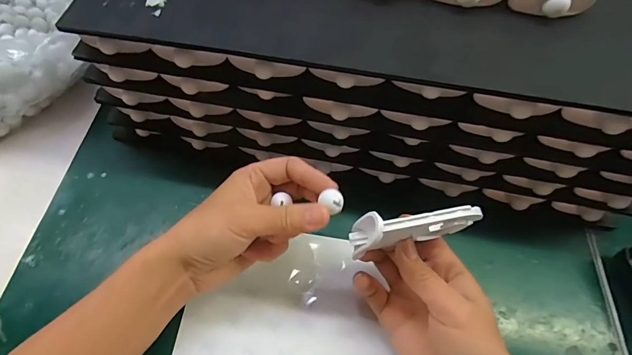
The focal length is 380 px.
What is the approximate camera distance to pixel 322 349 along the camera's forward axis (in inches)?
11.41

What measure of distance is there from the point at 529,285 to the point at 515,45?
0.20m

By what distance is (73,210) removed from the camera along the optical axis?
1.041 feet

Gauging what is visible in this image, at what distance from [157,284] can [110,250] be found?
0.334 ft

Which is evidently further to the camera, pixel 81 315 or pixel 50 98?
pixel 50 98

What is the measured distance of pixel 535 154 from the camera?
0.32 metres

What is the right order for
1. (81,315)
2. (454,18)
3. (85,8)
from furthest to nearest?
(454,18)
(85,8)
(81,315)

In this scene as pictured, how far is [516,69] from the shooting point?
276 mm

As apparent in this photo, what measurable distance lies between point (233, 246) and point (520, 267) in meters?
0.26

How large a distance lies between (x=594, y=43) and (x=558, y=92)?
0.200ft

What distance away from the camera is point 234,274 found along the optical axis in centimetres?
27.6

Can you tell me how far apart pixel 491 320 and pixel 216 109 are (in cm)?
25.8

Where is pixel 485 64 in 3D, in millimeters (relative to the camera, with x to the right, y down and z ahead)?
(111, -76, 275)

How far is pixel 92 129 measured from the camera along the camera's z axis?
1.218 ft

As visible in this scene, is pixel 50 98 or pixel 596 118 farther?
pixel 50 98

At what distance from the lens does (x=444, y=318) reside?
24.5 cm

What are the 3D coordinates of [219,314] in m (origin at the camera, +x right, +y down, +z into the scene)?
(-0.079, 0.110, 0.294)

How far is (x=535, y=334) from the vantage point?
1.048ft

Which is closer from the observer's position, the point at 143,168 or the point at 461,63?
the point at 461,63

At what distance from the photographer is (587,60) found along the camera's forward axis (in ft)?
0.93

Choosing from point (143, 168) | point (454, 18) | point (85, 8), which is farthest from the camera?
point (143, 168)

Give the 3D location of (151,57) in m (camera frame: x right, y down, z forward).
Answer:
(-0.129, -0.093, 0.283)

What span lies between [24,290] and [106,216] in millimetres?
85
